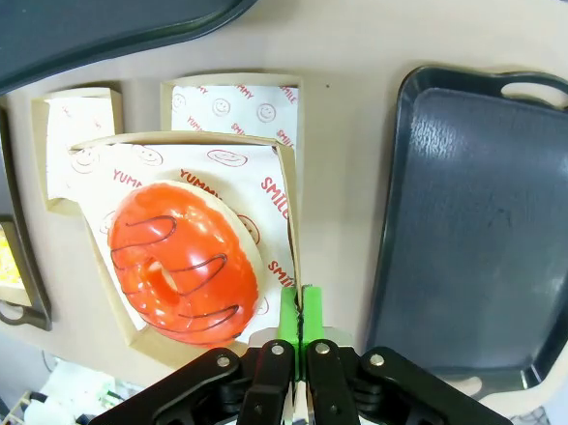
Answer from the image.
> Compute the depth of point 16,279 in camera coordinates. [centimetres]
Roughly 43.4 centimetres from the viewpoint.
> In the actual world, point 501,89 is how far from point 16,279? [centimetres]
Around 68.3 centimetres.
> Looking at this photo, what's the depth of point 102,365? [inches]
Estimated at 20.6 inches.
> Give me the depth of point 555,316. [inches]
Roughly 13.7 inches.
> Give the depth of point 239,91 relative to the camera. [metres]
Close to 0.316 metres.
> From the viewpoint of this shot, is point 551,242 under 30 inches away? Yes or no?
yes
